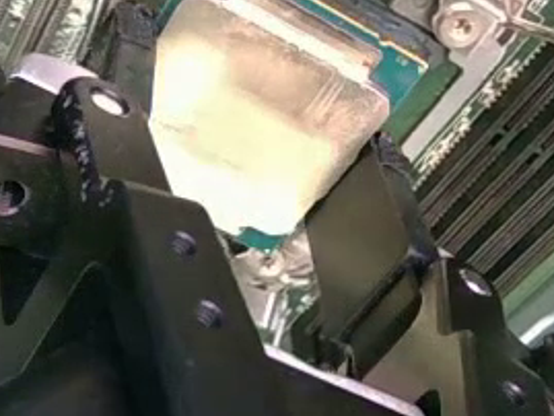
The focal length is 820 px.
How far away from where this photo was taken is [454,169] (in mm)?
186

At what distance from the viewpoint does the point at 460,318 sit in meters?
0.113

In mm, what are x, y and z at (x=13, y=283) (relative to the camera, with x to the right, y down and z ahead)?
(-34, 10, 104)

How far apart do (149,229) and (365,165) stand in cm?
7.3

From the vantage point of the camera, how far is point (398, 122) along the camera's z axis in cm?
17.7

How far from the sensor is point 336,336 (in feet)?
0.440

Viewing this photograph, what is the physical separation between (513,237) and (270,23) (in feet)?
0.307

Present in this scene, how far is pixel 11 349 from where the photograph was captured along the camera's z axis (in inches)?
3.87

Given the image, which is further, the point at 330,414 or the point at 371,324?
the point at 371,324

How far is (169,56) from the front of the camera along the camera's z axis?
13.5cm

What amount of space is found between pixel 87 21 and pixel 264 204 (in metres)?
0.050

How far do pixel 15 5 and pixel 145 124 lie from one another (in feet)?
0.196

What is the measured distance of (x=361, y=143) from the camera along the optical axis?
150 millimetres

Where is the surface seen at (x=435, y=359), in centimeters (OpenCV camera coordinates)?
(2.0, 1.9, 10.7)

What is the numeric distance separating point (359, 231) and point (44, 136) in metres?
0.059

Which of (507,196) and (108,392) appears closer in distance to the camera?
(108,392)

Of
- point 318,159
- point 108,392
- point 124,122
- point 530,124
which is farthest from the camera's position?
point 530,124

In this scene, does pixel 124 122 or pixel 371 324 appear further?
pixel 371 324

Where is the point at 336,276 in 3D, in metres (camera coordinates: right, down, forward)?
(0.010, 0.012, 0.144)

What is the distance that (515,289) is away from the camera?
8.25 inches

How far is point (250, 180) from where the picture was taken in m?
0.152

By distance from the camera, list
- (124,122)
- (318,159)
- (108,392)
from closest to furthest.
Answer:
(108,392)
(124,122)
(318,159)

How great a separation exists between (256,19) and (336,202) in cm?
3.9
